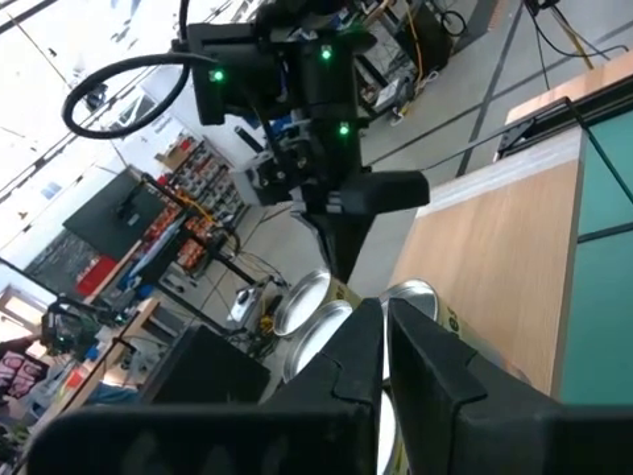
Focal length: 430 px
**Question:** Relative to the camera, is the spot at column 32, row 155 farther off than the spot at column 294, row 314? (Y/N)
**Answer:** Y

**Question:** Which is farther away in this picture, the spot at column 28, row 139 or the spot at column 508, row 393?
**Answer:** The spot at column 28, row 139 is the more distant one.

**Question:** From this vantage point, how far off is the spot at column 54, row 140?
**Answer:** Around 412 cm.

**Question:** 800 cm — is the spot at column 20, row 302 closer than that to the camera? (Y/N)
**Answer:** Y

**Question:** What's the camera depth reading for the spot at column 186, row 228?
**Answer:** I'd say 342 cm.

**Question:** What distance separates the spot at column 28, row 139 from the spot at column 54, row 140?
**Answer:** 20 cm or so.

